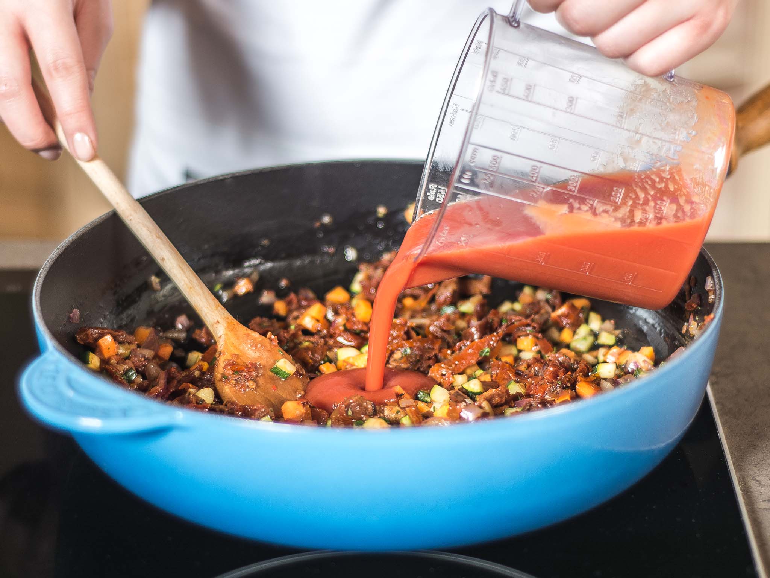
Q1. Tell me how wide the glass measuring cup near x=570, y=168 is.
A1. 4.1 inches

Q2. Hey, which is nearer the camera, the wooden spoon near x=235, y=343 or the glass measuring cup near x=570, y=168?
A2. The glass measuring cup

